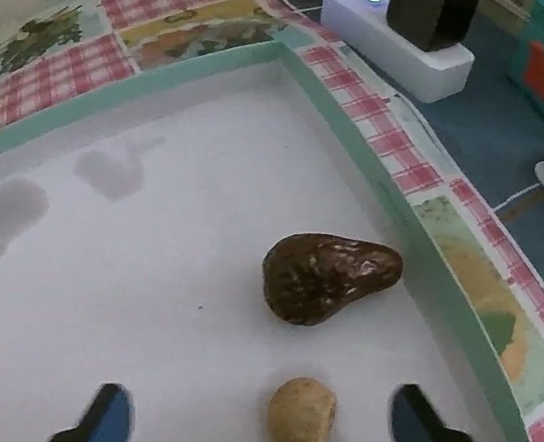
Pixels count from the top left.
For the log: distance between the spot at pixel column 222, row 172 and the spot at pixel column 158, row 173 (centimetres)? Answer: around 3.2cm
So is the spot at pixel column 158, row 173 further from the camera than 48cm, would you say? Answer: no
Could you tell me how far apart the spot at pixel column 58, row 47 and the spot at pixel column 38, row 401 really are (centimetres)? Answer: around 28.2cm
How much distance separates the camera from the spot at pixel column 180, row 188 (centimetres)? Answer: around 19.9cm
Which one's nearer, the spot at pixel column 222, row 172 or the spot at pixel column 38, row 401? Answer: the spot at pixel column 38, row 401
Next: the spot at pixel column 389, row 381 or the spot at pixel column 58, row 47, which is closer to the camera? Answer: the spot at pixel column 389, row 381
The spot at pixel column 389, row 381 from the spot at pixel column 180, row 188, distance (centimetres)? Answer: around 12.8cm
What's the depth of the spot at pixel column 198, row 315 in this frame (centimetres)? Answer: around 16.5cm
